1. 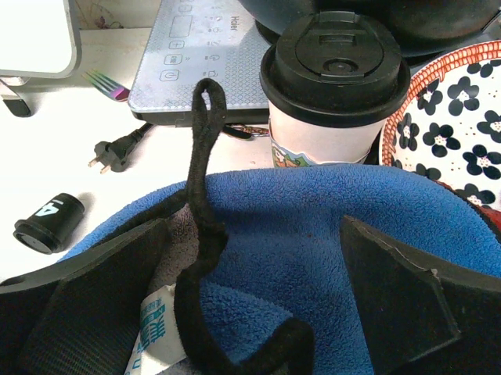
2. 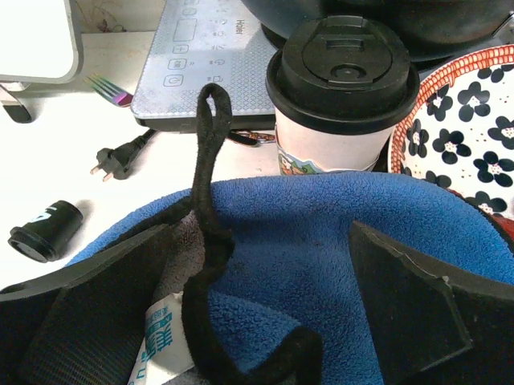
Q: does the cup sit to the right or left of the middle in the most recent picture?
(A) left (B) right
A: B
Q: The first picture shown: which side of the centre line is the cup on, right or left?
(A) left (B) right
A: B
